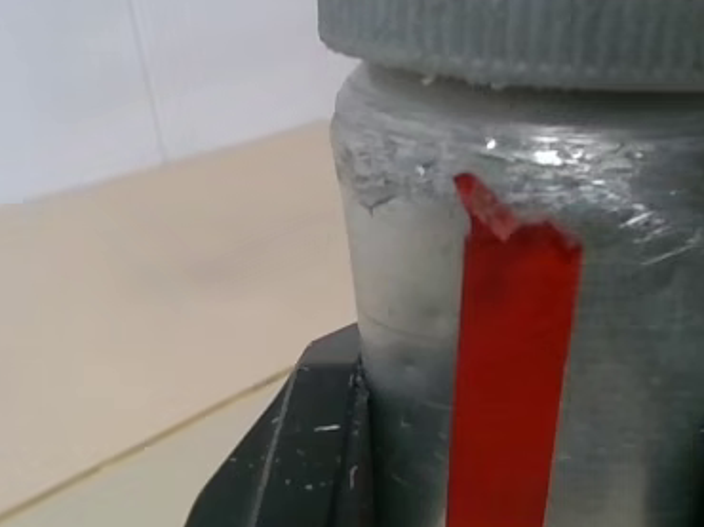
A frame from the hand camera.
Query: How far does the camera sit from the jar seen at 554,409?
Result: Around 6.2 cm.
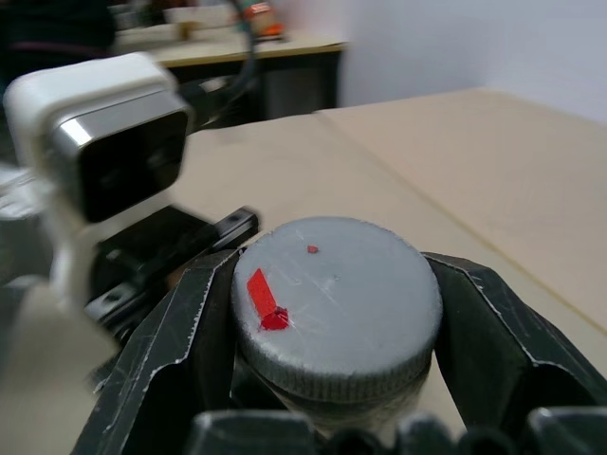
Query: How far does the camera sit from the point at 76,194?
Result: Around 11.7 cm.
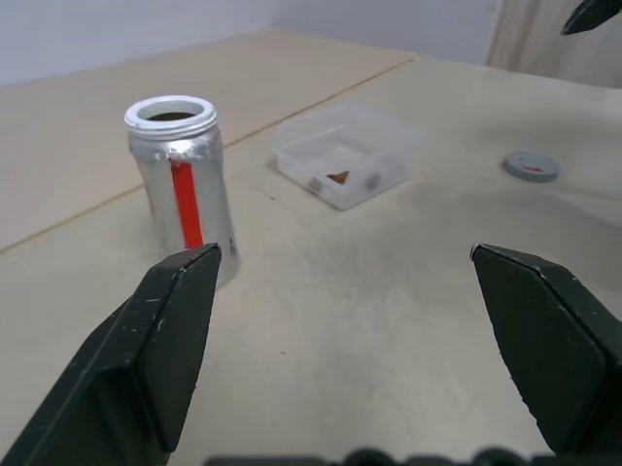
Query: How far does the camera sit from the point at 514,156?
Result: Around 38.5 cm.
